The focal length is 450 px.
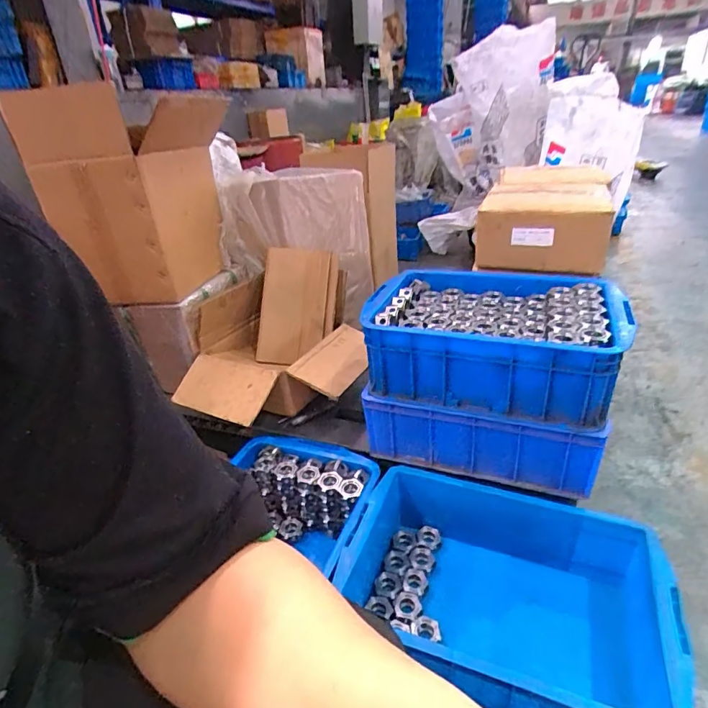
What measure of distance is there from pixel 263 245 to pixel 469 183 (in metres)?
1.636

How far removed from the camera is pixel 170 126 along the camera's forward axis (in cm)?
104.2

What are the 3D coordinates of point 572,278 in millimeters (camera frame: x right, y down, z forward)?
(433, -151, 890)

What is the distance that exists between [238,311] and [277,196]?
336 millimetres

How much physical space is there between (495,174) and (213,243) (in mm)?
1794

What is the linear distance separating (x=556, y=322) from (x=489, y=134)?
1.977m

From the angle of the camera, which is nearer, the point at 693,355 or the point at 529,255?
the point at 529,255

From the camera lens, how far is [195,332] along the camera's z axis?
3.503 feet

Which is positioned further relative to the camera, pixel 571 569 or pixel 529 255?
pixel 529 255

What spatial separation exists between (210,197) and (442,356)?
83.7cm

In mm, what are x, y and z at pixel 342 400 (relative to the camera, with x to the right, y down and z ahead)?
(-28, 108, 1042)

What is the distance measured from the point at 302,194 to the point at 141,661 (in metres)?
1.159

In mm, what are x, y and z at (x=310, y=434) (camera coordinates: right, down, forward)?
(-97, 181, 1003)

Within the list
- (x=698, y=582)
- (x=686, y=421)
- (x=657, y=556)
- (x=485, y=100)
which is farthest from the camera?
(x=485, y=100)

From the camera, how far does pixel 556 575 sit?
2.691 ft

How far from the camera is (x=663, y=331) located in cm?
160.4

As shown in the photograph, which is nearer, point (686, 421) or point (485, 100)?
point (686, 421)

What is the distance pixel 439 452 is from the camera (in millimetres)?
831

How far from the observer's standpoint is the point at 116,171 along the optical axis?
924 millimetres

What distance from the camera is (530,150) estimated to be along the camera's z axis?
7.670 ft

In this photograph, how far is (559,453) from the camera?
2.406 ft

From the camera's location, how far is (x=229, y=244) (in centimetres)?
128.8

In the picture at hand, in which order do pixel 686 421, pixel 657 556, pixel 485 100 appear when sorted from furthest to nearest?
pixel 485 100 > pixel 686 421 > pixel 657 556
